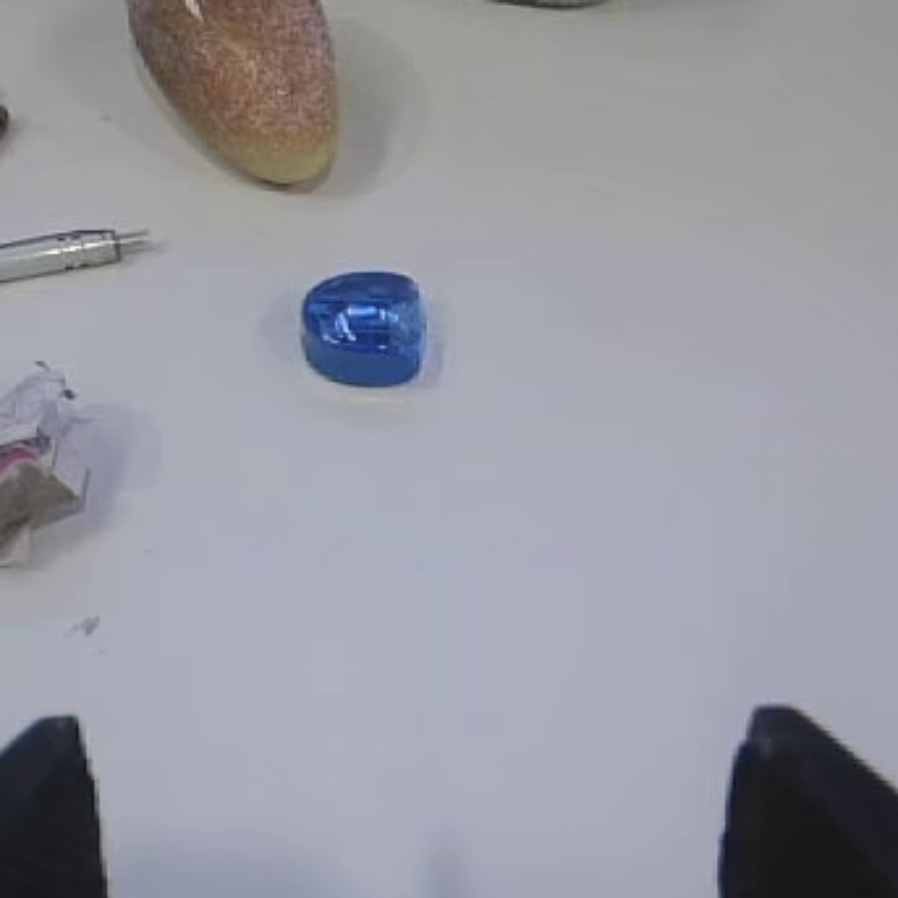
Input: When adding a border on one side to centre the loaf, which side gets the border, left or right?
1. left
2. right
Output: 1
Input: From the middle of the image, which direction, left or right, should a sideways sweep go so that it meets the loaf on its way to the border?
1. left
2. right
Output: 1
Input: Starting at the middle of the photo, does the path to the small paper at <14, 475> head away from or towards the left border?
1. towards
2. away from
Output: 1
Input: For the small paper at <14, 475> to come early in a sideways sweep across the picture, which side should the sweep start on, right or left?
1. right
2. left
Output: 2
